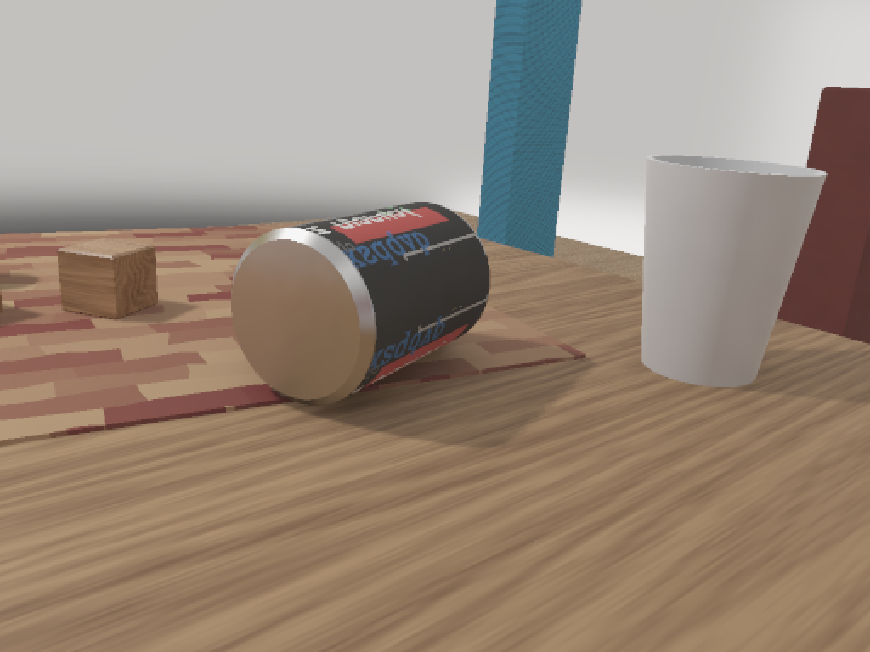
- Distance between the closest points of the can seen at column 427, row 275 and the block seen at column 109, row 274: 4.2 in
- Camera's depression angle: 18 degrees
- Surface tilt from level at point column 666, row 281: 83 degrees
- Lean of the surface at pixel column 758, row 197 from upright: 7 degrees
